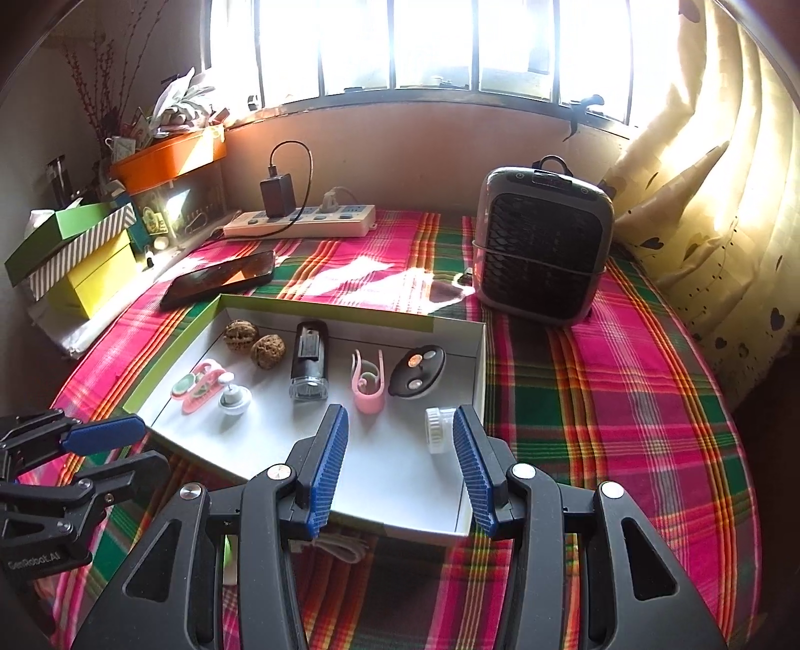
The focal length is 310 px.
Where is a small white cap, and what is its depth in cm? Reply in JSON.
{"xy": [439, 429], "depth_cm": 16.2}
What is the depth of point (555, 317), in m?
0.245
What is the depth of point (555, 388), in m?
0.211
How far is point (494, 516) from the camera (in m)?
0.065
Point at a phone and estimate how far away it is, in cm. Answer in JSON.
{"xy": [220, 278], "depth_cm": 32.9}
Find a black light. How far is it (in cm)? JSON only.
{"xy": [309, 366], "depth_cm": 20.5}
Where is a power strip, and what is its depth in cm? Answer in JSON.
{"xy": [300, 220], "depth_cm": 42.1}
